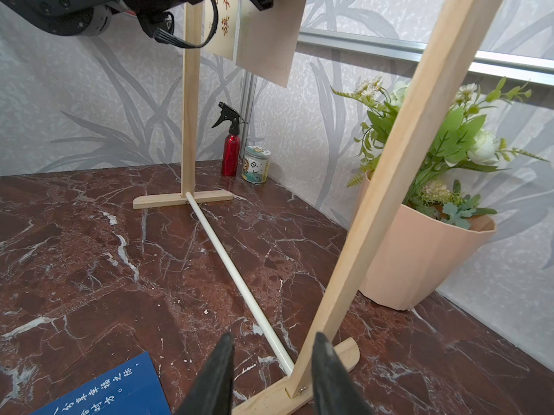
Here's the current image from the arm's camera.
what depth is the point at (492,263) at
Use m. 0.463 m
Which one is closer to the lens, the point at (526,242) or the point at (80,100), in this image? the point at (526,242)
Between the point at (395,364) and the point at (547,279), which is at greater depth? the point at (547,279)
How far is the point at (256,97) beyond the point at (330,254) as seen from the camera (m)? 0.310 m
